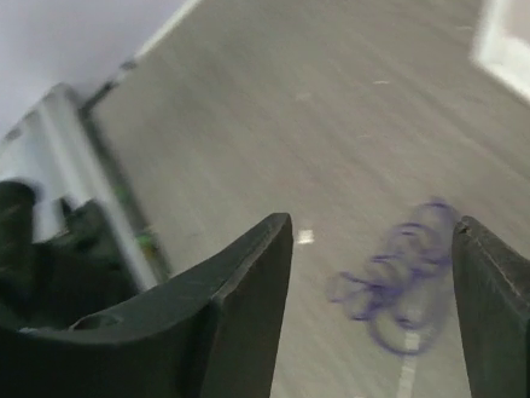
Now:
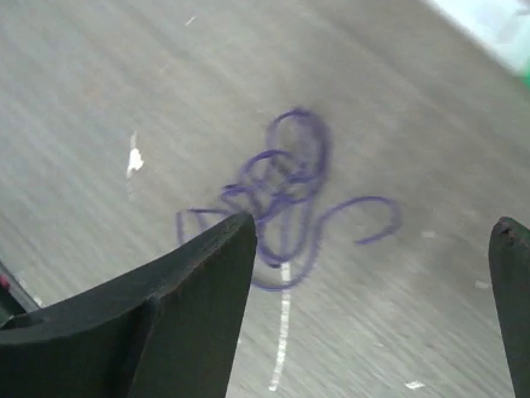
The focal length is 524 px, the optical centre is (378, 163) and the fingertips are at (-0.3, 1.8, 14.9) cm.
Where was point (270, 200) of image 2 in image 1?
[407, 274]
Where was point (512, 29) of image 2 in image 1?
out of view
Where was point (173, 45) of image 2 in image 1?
[348, 153]
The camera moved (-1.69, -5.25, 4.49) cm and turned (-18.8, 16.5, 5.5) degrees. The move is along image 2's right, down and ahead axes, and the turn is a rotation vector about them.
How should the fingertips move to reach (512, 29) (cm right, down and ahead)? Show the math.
In image 1: out of view, so can't triangulate
Estimated depth: about 21.4 cm
Right of the camera = (x - centre x) * depth / focal length = (512 - 378) * 21.4 / 524 = 5.5 cm
Down from the camera = (y - centre y) * depth / focal length = (29 - 163) * 21.4 / 524 = -5.5 cm
From the fingertips = (right, down, depth) - fingertips = (5.5, -5.5, 21.4) - (-0.3, 1.8, 14.9) = (5.8, -7.3, 6.5) cm
Would closing now pinch that exact spot? no
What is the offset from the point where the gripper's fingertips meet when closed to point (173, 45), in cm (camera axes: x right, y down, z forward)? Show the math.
In image 1: (348, 153)
Lens distortion: small
Without the rotation = (348, 153) rotated by (18.8, -16.5, -5.5) degrees = (171, -23)
Disparity in y = -23 - 45 = -68 px
Pixels from centre = -23 - 163 = -186 px
Depth = (focal length * move down - pixels from centre * move ahead) / disparity = (524 * (-5.25) - (-186) * 4.49) / (-68) = (-2751 - (-835.14)) / (-68) = -1915.86 / (-68) = 28.2 cm
Right of the camera = (x - centre x) * depth / focal length = (173 - 378) * 28.2 / 524 = -11.0 cm
Down from the camera = (y - centre y) * depth / focal length = (45 - 163) * 28.2 / 524 = -6.4 cm
From the fingertips = (right, down, depth) - fingertips = (-11.0, -6.4, 28.2) - (-0.3, 1.8, 14.9) = (-10.7, -8.2, 13.3) cm
Would closing now pinch that exact spot? no
